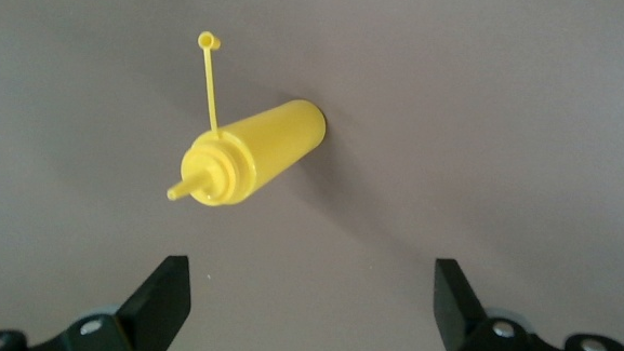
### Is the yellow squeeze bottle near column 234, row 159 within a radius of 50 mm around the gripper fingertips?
Nope.

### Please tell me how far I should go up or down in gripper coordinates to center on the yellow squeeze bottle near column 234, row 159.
25 mm up.

